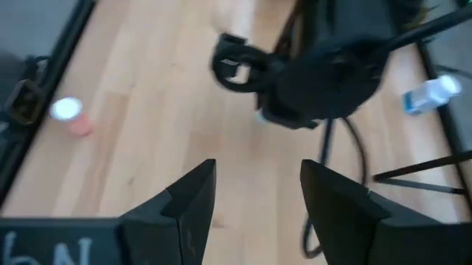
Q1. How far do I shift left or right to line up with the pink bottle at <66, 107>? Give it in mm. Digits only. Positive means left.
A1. +203

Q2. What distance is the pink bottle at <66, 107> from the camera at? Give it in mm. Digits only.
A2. 267

